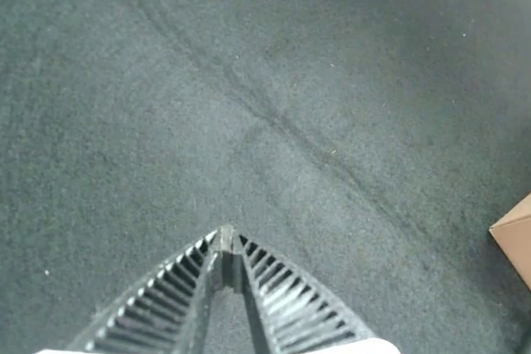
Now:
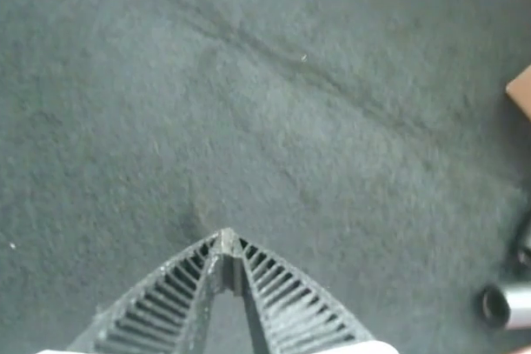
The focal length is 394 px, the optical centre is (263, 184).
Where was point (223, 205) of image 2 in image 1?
hidden
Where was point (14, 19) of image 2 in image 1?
[93, 66]
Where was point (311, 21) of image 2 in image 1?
[343, 121]
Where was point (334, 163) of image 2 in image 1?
[346, 249]
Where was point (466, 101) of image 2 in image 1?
[463, 216]
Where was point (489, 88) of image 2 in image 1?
[483, 209]
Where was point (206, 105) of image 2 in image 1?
[245, 176]
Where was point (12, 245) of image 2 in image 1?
[46, 272]
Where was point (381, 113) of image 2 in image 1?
[391, 212]
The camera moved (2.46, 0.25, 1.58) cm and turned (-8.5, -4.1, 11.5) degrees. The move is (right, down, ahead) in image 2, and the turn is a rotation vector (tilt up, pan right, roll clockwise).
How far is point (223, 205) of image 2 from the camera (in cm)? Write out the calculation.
In image 1: hidden, so can't triangulate
Estimated depth ≈ 15.4 cm
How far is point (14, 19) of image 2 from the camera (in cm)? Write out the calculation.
In image 1: (93, 66)
Lens distortion: small
Corrected for the turn = (93, 66) rotated by (8.5, 4.1, -11.5) degrees = (92, 39)
Shift in x = 92 - 14 = 78 px
Pixels from centre = 92 - 263 = -171 px
Depth = (focal length × move right - pixels from centre × move ahead) / shift = (394 × 2.46 - (-171) × 1.58) / 78 = (969.24 - (-270.18)) / 78 = 1239.42 / 78 = 15.9 cm
